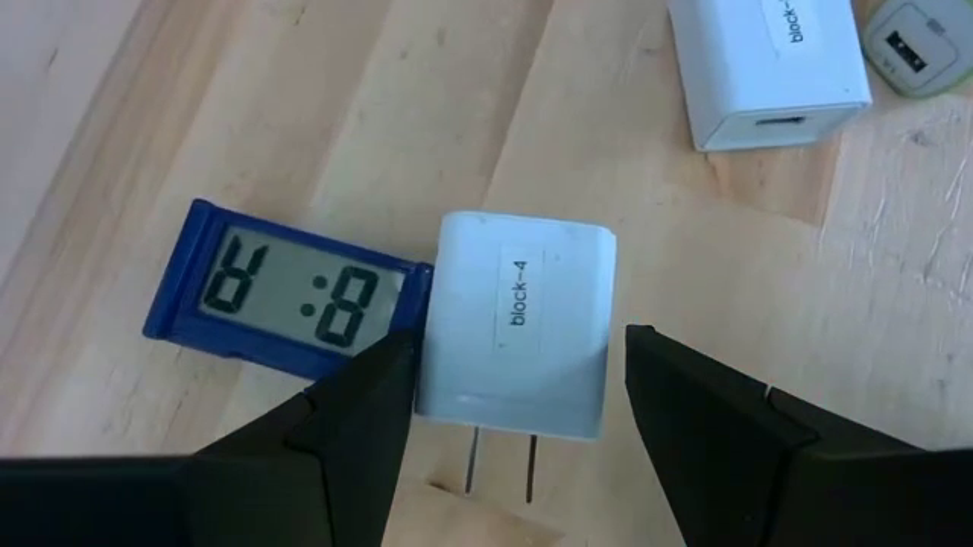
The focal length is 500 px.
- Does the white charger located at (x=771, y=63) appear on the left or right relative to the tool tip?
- right
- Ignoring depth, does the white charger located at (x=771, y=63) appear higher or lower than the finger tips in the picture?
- higher
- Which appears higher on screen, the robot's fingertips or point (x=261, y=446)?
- the robot's fingertips
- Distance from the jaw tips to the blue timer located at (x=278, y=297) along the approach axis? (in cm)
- approximately 1.7 centimetres
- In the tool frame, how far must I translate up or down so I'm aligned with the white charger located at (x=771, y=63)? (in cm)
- 6.0 centimetres up
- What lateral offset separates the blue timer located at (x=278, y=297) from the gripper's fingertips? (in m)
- 0.062 metres to the left
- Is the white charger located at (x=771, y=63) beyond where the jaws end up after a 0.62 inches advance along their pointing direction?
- yes
